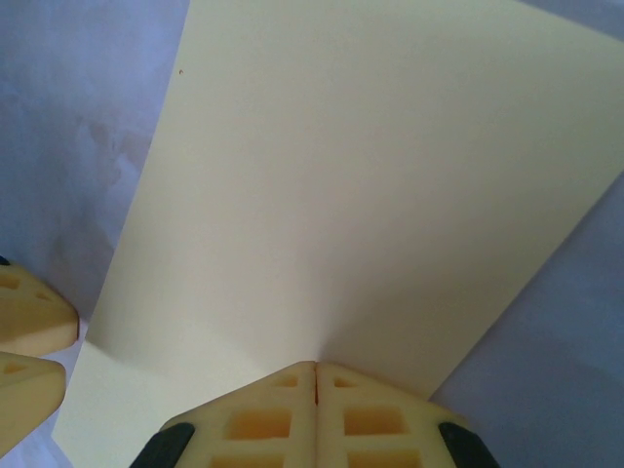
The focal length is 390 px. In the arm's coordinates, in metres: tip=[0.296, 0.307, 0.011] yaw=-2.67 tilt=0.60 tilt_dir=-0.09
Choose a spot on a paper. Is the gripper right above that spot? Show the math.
Paper: pixel (362, 175)
Spot straight below the gripper: (318, 379)
Error right in the image ≈ 0.011 m
Error up in the image ≈ 0.050 m
Image right, in the arm's axes = (cos(yaw), sin(yaw)) = (cos(-2.67), sin(-2.67)) = (-0.891, -0.454)
Image up, in the arm's axes = (-sin(yaw), cos(yaw)) = (0.454, -0.891)
Move = error right · image right + error up · image up = 0.011 · (-0.891, -0.454) + 0.050 · (0.454, -0.891) = (0.013, -0.050) m
Goal = tip + move = (0.296, 0.307) + (0.013, -0.050) = (0.309, 0.257) m
Distance to move = √(0.013² + (-0.050)²) = 0.052 m
Lined up (within 0.02 m)? 0.052 ≥ 0.02, so no
